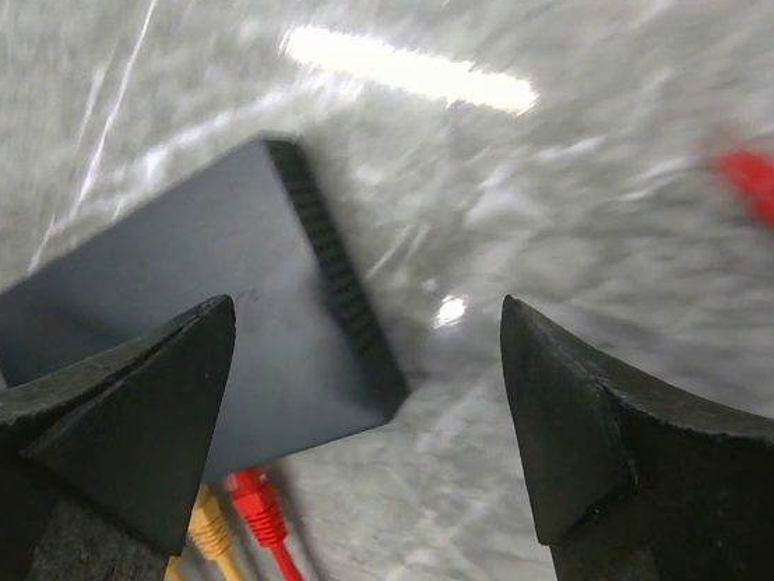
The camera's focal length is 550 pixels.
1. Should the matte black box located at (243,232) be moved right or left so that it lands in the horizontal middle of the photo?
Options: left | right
right
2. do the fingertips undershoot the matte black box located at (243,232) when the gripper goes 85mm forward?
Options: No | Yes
No
